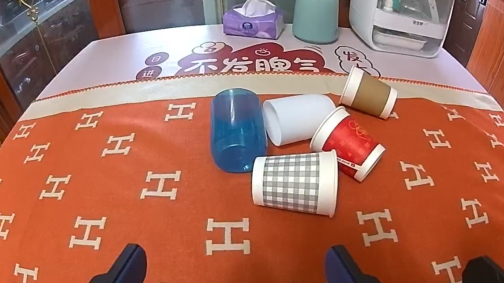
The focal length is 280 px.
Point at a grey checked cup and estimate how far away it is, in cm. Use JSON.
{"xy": [296, 183], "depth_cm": 27.2}
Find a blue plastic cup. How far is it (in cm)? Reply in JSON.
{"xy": [237, 132], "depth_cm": 32.5}
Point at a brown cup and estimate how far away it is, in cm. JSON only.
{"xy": [369, 98], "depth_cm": 38.9}
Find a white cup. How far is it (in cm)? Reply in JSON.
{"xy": [298, 118], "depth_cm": 34.7}
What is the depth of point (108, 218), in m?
0.317
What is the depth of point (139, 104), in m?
0.467
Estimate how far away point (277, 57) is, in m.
0.560
